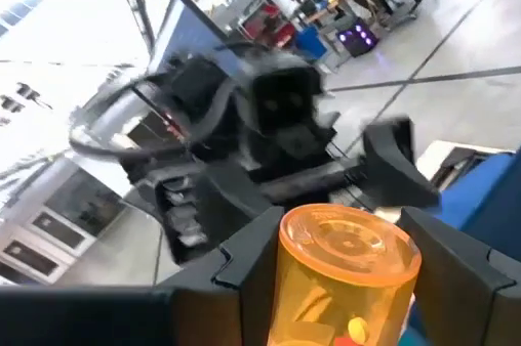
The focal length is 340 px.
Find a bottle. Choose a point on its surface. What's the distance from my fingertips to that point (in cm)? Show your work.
Where the fingertips would meet: pixel (343, 220), depth ≈ 10.9 cm
Bottle: pixel (344, 236), depth ≈ 9.3 cm
Ahead = object depth - fingertip depth = 9.3 - 10.9 = -1.6 cm
Right of the fingertips ≈ -0.1 cm
Down from the fingertips ≈ 0.2 cm
Straight-line distance = √(ahead² + right² + down²) = √((-1.6)² + (-0.1)² + 0.2²) = 1.6 cm
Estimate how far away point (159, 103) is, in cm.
27.1
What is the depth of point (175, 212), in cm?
20.4
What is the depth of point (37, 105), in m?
3.926
